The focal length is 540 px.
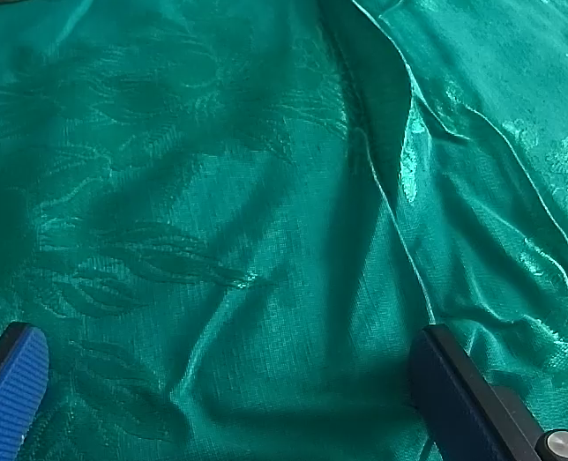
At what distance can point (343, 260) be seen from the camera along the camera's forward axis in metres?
0.14

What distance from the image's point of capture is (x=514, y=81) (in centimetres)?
18.5

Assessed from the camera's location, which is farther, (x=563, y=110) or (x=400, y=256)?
(x=563, y=110)

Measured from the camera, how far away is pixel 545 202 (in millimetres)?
153

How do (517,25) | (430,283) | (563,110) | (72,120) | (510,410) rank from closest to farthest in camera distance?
1. (510,410)
2. (430,283)
3. (72,120)
4. (563,110)
5. (517,25)

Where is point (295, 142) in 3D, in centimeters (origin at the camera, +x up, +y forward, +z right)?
(2.6, 15.8, 0.4)

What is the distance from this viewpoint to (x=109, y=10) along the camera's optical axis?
0.629ft

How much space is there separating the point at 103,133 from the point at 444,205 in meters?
0.10

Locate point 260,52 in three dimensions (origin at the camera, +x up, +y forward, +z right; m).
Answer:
(0.061, 0.180, -0.007)

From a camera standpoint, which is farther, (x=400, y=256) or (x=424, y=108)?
(x=424, y=108)

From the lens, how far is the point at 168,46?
18.0 cm

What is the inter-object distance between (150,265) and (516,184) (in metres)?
0.11

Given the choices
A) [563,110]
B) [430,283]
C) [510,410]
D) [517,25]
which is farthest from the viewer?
[517,25]

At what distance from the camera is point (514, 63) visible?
0.19m

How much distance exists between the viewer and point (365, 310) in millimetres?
130

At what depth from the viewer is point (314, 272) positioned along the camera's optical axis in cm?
13.5

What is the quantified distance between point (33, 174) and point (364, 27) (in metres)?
0.12

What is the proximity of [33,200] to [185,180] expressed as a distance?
0.04 meters

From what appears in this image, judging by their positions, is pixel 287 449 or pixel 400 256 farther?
pixel 400 256

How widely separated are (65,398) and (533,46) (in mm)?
209

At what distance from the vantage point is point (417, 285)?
13.4cm

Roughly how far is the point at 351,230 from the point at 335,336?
3.0cm

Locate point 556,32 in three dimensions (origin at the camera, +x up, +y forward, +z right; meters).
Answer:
(0.084, 0.208, 0.123)
